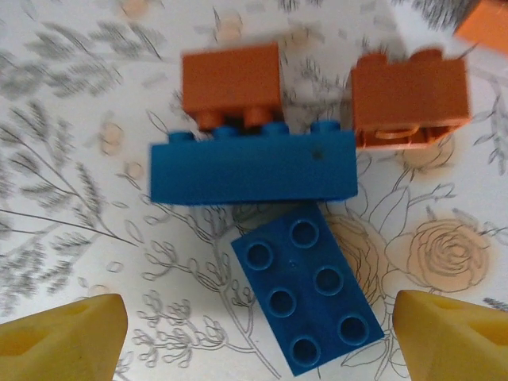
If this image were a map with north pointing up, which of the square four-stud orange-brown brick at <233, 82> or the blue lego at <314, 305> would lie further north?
the square four-stud orange-brown brick
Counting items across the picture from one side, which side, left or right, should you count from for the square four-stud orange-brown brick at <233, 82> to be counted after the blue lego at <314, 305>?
right
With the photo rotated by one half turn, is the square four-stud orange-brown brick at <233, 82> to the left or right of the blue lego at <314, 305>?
right
